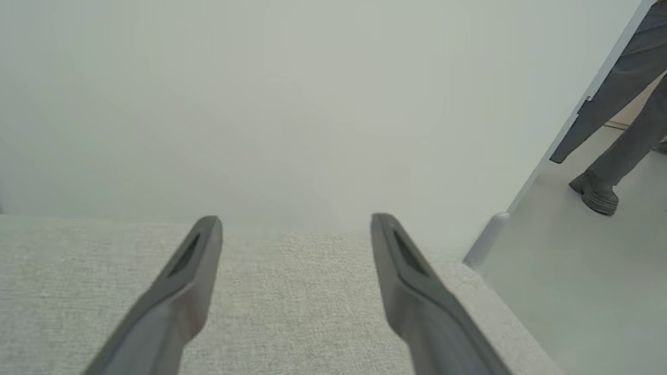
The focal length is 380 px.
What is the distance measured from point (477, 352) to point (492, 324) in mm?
304

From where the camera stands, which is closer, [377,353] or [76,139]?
[377,353]

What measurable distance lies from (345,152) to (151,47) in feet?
1.107

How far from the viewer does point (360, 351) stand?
260 millimetres

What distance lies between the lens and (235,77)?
51.9cm

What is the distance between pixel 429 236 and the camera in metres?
0.830

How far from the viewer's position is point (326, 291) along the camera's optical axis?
301 millimetres

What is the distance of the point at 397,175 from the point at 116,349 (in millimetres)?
668

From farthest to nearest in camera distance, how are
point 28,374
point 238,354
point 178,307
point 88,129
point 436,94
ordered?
point 436,94 → point 88,129 → point 238,354 → point 28,374 → point 178,307

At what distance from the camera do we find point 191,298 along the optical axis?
0.263ft

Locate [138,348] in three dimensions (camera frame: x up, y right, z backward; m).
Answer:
(-0.030, -0.036, -0.065)

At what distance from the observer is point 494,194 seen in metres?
0.829

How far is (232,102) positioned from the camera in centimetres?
53.7

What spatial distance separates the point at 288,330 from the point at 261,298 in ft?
0.103

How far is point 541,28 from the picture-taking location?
0.649 meters

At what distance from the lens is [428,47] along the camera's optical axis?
0.596 m

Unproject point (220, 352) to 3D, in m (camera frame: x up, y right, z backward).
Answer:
(-0.102, -0.069, -0.222)

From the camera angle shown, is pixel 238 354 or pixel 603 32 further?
pixel 603 32

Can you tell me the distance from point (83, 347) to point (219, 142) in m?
0.405

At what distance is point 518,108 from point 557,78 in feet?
0.266

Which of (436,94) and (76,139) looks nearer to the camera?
(76,139)

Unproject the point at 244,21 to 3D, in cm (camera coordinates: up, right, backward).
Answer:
(21.8, -11.7, -48.5)

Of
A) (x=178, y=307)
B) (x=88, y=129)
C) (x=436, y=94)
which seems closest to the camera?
(x=178, y=307)
